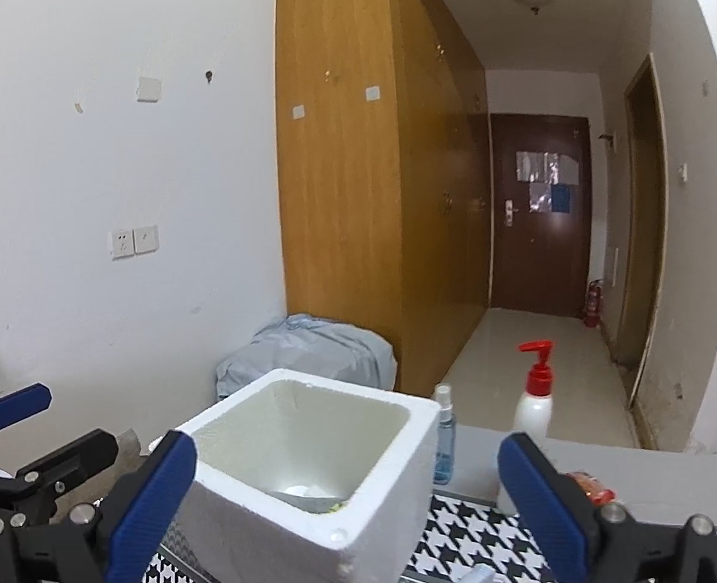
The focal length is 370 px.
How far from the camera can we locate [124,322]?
40.23 inches

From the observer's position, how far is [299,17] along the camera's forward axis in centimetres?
138.3

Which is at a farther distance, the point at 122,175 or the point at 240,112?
the point at 240,112

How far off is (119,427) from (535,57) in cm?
403.7

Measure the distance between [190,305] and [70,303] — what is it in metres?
0.476

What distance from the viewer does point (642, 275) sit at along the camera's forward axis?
205.6cm

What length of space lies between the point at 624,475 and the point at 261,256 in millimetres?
1513

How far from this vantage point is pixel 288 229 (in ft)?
5.484

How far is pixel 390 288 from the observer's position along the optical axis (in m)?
1.501

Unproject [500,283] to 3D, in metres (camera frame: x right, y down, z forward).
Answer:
(1.475, -0.106, 3.672)

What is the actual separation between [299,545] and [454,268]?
7.155ft

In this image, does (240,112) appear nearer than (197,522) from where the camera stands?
No

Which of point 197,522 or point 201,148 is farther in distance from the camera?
point 201,148

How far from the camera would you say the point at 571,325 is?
3165mm

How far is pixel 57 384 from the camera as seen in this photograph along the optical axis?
2.607 ft

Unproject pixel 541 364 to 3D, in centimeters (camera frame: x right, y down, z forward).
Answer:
(18.1, 6.8, 32.8)

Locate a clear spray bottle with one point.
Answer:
[444, 437]

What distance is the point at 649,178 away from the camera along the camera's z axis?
6.198ft
